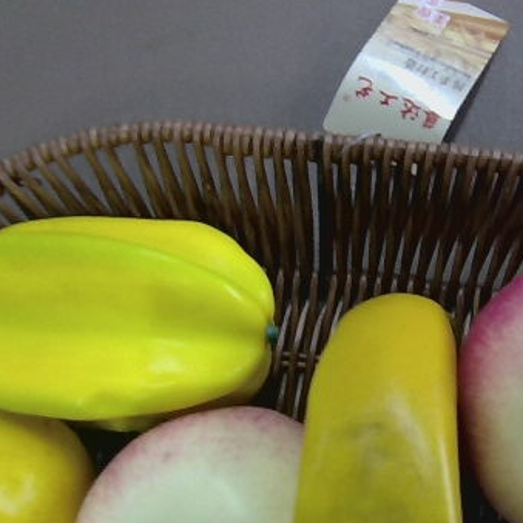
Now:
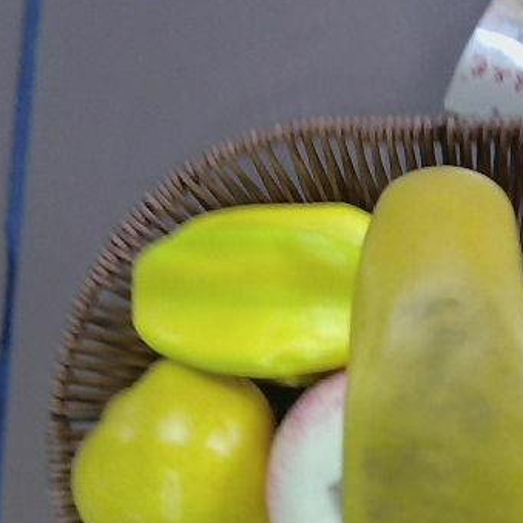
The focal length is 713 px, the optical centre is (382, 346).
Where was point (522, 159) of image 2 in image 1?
[406, 187]
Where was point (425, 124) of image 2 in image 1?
[298, 140]
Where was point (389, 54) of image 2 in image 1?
[263, 64]
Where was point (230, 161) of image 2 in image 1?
[62, 162]
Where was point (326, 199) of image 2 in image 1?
[178, 215]
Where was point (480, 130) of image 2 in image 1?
[361, 152]
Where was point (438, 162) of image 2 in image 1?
[312, 185]
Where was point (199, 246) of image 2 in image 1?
[7, 253]
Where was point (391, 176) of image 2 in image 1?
[257, 197]
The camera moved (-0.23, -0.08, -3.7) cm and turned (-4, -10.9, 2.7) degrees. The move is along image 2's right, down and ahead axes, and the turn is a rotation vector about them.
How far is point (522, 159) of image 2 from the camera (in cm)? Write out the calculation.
In image 1: (406, 187)
Lens distortion: small
Corrected for the turn = (406, 187) rotated by (4, 10.9, -2.7) degrees = (537, 125)
Shift in y = 125 - 159 = -34 px
Pixels from centre = 125 - 346 = -221 px
Depth = (focal length * move down - pixels from centre * move ahead) / shift = (713 * (-0.08) - (-221) * (-3.7)) / (-34) = (-57.04 - 817.7) / (-34) = -874.74 / (-34) = 25.7 cm
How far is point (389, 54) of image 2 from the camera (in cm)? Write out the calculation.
In image 1: (263, 64)
Lens distortion: small
Corrected for the turn = (263, 64) rotated by (4, 10.9, -2.7) degrees = (384, 12)
Shift in y = 12 - 54 = -42 px
Pixels from centre = 12 - 346 = -334 px
Depth = (focal length * move down - pixels from centre * move ahead) / shift = (713 * (-0.08) - (-334) * (-3.7)) / (-42) = (-57.04 - 1235.8) / (-42) = -1292.84 / (-42) = 30.8 cm
